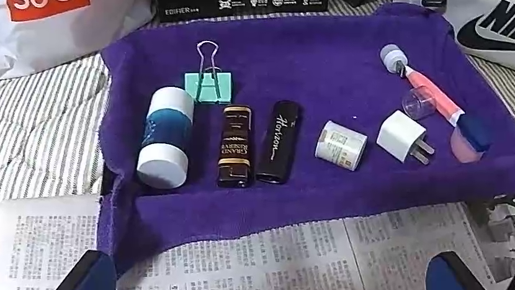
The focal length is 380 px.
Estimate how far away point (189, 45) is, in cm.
36.2
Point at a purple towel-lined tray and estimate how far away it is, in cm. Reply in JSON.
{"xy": [324, 63], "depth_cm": 37.6}
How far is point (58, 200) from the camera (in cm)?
26.3
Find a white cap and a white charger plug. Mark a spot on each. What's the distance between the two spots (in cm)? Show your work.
White cap: at (161, 167), depth ≈ 25.3 cm
White charger plug: at (403, 136), depth ≈ 27.9 cm
Offset across the image ≈ 17.7 cm
Depth offset = 27.9 − 25.3 = 2.6 cm
Distance = √(offset across the image² + depth offset²) = √(17.7² + 2.6²) = 17.9 cm
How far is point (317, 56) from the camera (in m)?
0.38
